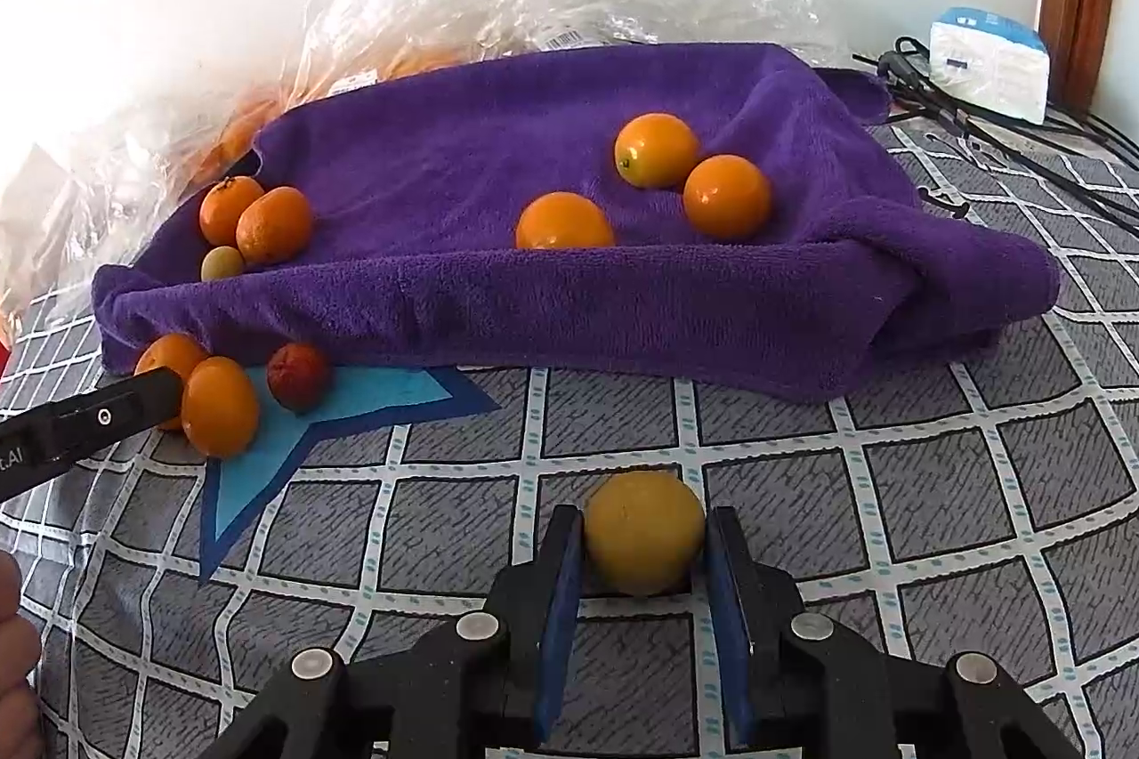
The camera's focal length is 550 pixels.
Between the smooth orange at <561, 217> and the round fruit at <641, 518>, the one lying at greater depth is the smooth orange.
